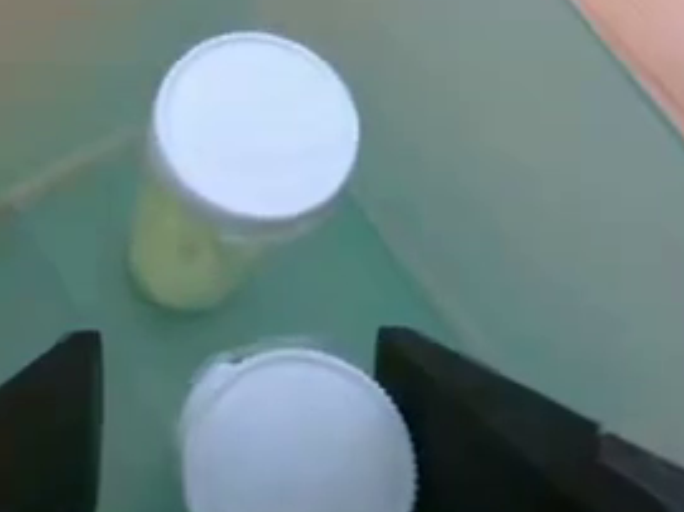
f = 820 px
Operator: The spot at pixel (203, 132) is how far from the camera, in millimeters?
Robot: Roughly 96 millimeters.
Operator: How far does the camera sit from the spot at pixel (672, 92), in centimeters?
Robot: Close to 21.3 centimeters.
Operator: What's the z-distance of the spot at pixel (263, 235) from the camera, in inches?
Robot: Depth: 3.9 inches.
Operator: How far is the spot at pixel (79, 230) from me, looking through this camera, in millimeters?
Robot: It's roughly 151 millimeters from the lens.
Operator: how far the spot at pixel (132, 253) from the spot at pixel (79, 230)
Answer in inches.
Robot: Estimated: 0.5 inches.
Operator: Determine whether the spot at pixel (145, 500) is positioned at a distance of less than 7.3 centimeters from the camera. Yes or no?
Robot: no
